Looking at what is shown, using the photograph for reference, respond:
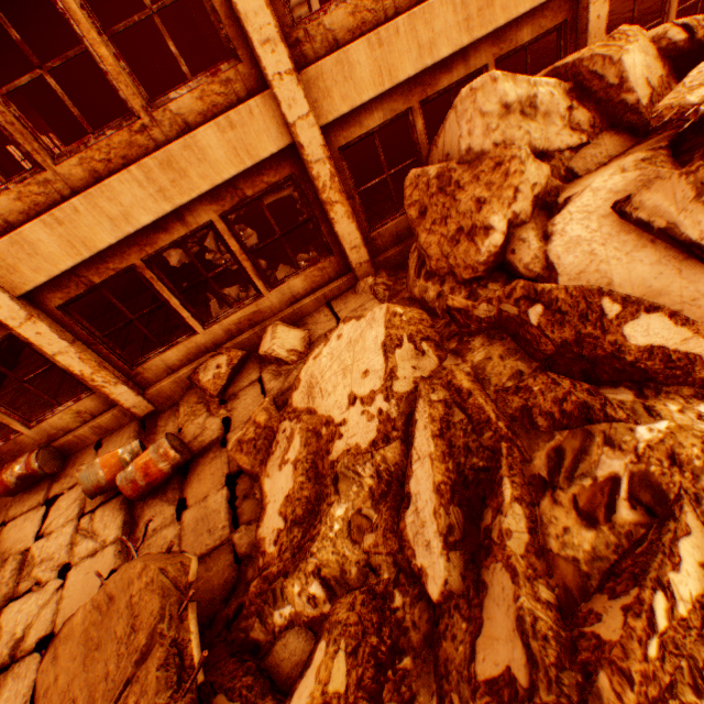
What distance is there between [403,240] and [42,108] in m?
12.7

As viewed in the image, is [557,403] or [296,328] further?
[296,328]

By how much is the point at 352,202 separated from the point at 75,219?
160 inches

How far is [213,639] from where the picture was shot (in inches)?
136

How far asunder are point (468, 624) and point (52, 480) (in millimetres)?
7485

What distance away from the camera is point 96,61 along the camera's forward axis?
4.16 metres

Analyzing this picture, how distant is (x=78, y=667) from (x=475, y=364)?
14.9 feet

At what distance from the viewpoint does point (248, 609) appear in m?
3.42

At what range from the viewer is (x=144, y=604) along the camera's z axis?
287cm

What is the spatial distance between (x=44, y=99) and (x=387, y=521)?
43.8 feet

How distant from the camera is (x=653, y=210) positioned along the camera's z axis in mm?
3520

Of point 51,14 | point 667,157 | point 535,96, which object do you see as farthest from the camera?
point 51,14

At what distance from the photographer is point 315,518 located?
3.66 m

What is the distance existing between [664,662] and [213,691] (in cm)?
317

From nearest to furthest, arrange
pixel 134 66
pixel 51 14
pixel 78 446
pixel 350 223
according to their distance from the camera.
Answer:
pixel 350 223
pixel 78 446
pixel 51 14
pixel 134 66

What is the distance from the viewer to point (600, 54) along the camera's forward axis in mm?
4594

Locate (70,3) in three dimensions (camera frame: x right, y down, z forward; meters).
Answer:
(-3.06, -3.79, 3.83)

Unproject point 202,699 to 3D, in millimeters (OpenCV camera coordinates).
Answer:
(-1216, 2831, 2871)

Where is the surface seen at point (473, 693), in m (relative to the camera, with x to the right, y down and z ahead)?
(0.75, 2.12, 2.19)

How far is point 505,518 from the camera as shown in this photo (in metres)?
2.63

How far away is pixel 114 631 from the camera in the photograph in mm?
2947

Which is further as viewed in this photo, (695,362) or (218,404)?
(218,404)

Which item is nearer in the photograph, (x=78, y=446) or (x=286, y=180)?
(x=286, y=180)
